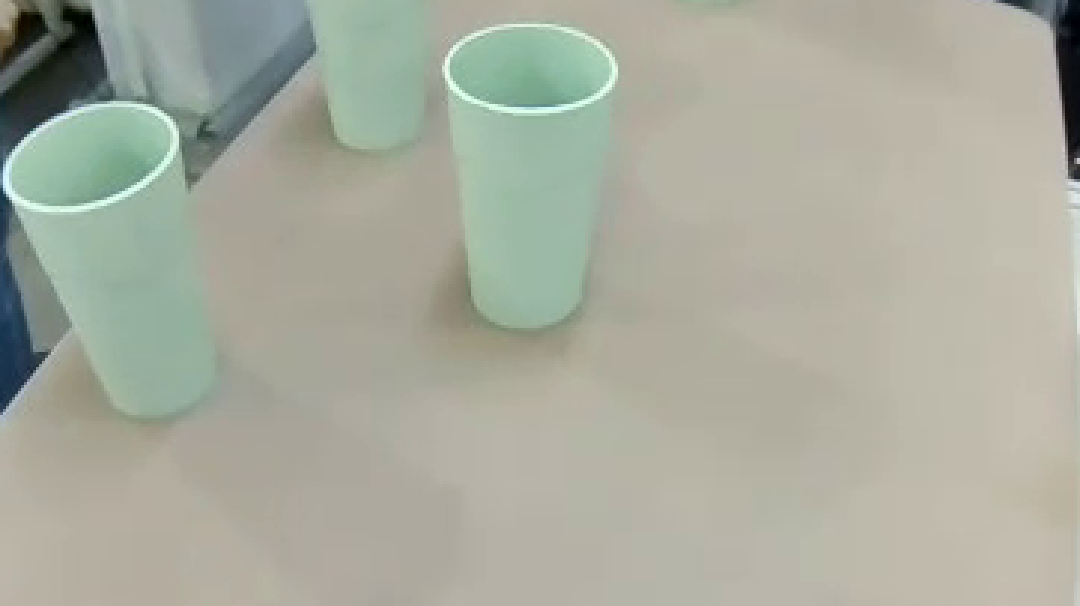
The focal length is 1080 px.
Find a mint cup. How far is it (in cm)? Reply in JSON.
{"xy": [520, 219], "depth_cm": 56.0}
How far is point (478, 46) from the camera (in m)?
0.558
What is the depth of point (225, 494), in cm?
56.3
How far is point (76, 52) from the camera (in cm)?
265.1
